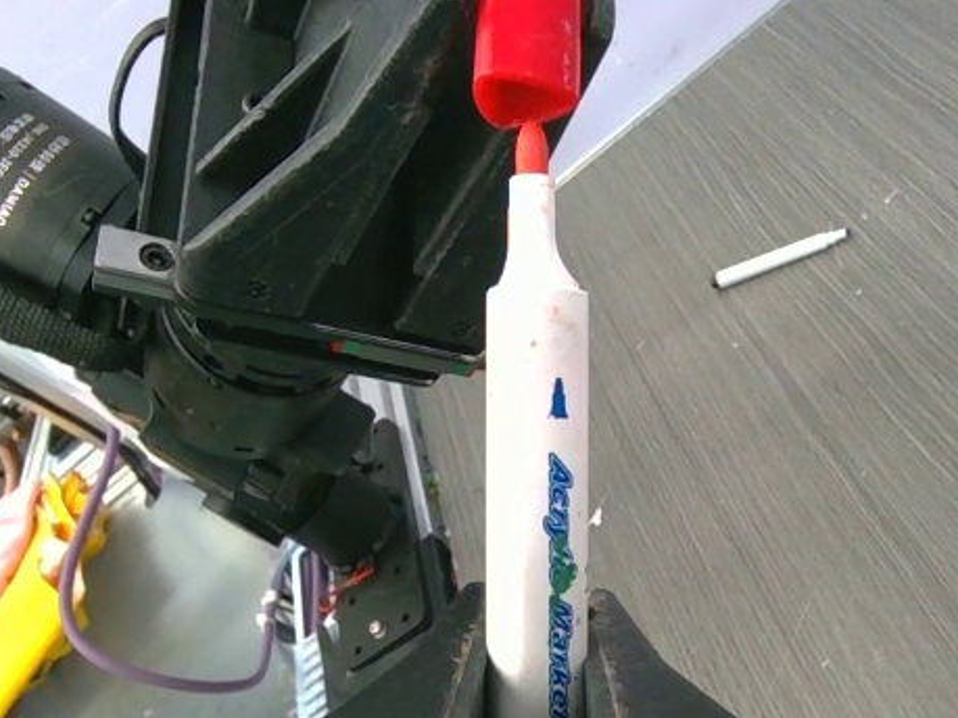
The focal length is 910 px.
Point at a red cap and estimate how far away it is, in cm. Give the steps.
Pixel: (510, 26)
Opposite edges: (476, 56), (581, 56)
Span in the image = 581 - 476 = 105 px
Real span ≈ 1.2 cm
Distance from the camera = focal length * real span / span in the image = 910 * 1.2 / 105 = 10.4 cm
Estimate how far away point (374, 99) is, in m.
0.118
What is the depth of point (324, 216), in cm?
13.9
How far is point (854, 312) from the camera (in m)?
0.480
